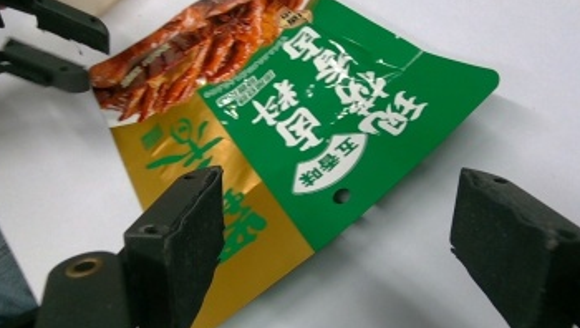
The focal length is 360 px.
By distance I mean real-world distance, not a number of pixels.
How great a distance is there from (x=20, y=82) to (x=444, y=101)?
1.127 feet

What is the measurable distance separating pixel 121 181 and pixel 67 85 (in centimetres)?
6.3

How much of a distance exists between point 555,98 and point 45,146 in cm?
30.7

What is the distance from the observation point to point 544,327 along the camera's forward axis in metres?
0.067

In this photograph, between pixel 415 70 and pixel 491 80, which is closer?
pixel 491 80

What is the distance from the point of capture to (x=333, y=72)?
0.627 ft

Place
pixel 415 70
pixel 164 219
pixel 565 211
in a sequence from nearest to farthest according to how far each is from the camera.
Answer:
pixel 164 219, pixel 565 211, pixel 415 70

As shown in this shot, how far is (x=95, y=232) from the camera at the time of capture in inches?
7.83

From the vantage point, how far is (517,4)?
0.625 ft

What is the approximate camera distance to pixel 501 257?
3.02 inches

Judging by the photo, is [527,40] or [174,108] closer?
[527,40]

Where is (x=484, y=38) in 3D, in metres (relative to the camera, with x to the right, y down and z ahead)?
(0.103, -0.066, 0.185)

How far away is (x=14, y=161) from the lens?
25.8 cm

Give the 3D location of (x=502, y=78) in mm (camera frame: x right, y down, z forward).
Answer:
(103, -41, 169)

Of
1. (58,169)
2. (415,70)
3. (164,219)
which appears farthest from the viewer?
(58,169)

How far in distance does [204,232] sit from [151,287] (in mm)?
19

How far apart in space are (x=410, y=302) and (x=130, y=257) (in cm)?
10.4

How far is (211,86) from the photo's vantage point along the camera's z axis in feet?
0.721

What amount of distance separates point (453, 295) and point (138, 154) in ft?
0.597

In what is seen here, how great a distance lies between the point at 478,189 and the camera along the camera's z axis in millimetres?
85

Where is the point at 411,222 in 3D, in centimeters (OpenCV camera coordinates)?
(5.0, 2.4, 14.7)

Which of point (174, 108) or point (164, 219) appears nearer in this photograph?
point (164, 219)

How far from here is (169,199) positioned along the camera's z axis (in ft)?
0.267
